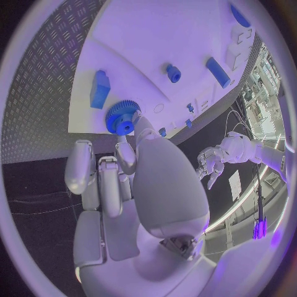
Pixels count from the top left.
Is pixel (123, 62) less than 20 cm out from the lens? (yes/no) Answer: Yes
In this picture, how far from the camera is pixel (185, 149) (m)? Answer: I'd say 0.955 m.
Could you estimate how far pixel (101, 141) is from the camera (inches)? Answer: Roughly 6.8 in from the viewpoint.
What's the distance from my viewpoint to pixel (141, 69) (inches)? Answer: Its depth is about 2.7 in.
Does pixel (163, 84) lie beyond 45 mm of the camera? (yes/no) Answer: Yes
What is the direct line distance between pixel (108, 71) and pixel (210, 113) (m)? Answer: They're about 0.497 m apart.
